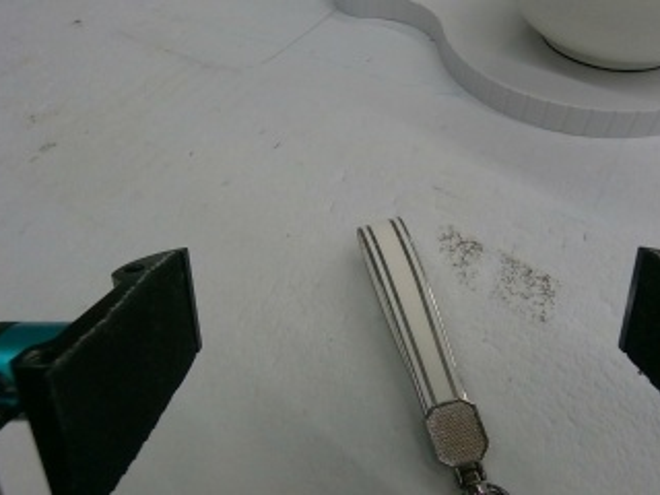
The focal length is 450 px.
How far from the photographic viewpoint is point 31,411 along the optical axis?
0.06m

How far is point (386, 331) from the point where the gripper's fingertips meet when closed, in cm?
5.5

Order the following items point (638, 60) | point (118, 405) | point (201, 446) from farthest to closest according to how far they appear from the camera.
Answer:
point (638, 60)
point (201, 446)
point (118, 405)

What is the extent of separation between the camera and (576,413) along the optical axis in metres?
0.14

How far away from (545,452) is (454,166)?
126mm

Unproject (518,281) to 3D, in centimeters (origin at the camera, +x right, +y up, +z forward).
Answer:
(7.2, -1.3, 16.6)

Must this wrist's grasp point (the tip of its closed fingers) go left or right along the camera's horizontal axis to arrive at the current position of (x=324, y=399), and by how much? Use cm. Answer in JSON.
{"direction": "left", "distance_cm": 1.8}

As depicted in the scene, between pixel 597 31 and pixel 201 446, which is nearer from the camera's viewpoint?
pixel 201 446

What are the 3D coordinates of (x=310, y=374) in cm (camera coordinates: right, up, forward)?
(-0.6, -4.4, 15.5)

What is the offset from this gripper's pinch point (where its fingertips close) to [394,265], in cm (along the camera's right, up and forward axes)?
(0.6, 0.0, 4.4)

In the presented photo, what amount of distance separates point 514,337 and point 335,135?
0.13 m

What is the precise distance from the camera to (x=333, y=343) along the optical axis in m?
0.16

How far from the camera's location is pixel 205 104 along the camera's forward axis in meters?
0.26

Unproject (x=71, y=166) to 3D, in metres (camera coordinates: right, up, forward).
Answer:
(-0.132, 0.042, 0.239)

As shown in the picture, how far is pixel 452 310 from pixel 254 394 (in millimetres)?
76

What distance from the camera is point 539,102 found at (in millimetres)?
211

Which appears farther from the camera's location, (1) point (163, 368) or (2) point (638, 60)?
(2) point (638, 60)

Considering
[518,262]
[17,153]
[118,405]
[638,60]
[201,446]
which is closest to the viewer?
[118,405]

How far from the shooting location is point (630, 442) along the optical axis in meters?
0.13

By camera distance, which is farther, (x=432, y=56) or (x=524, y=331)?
(x=432, y=56)

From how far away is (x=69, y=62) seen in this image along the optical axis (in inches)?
12.01

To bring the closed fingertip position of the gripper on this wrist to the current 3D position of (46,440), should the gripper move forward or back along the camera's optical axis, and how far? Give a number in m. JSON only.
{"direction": "back", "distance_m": 0.050}

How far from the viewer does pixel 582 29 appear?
0.19 metres

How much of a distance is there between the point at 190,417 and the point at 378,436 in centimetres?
6.2

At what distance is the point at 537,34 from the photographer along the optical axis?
242mm

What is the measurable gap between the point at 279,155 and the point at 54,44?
21.5cm

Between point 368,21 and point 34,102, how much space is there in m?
0.21
